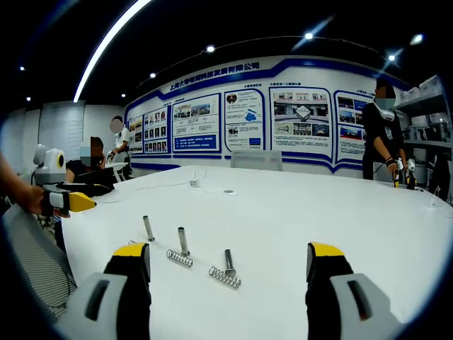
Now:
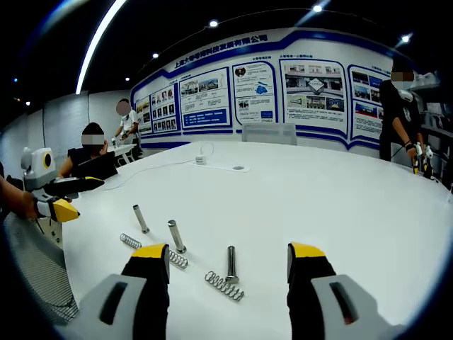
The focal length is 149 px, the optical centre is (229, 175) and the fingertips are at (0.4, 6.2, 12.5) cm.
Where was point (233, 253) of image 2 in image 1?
[230, 254]
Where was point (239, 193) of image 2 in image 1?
[231, 212]
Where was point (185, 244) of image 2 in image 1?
[188, 249]
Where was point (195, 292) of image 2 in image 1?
[200, 286]
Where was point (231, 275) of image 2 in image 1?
[229, 268]
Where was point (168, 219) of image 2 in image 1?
[178, 226]
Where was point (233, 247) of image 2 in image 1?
[229, 250]
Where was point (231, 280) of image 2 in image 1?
[229, 272]
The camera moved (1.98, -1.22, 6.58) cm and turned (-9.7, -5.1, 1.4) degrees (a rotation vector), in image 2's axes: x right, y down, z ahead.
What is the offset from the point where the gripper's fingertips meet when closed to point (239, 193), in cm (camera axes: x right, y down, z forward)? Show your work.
Same point in image 1: (231, 212)
Lens distortion: small
Corrected for the turn = (231, 212) rotated by (9.7, 5.1, -1.4) degrees = (245, 186)
Shift in y = 186 − 193 = -7 px, too small to triangulate
Depth ≈ 36.8 cm
Right of the camera ≈ 2.6 cm
Down from the camera ≈ 4.6 cm
Offset = (right, down, depth) − fingertips = (2.6, 4.6, 36.8) − (0.4, 6.2, 12.5) = (2.2, -1.6, 24.3) cm
If I closed now, would that point be between the fingertips? no
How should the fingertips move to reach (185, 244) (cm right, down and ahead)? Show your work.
Same point in image 1: (188, 249)
Lens distortion: too large to triangulate
Depth ≈ 21.5 cm
Right of the camera ≈ -7.1 cm
Down from the camera ≈ 11.2 cm
Offset = (right, down, depth) − fingertips = (-7.1, 11.2, 21.5) − (0.4, 6.2, 12.5) = (-7.5, 5.0, 9.0) cm
If I closed now, would that point be between the fingertips? no
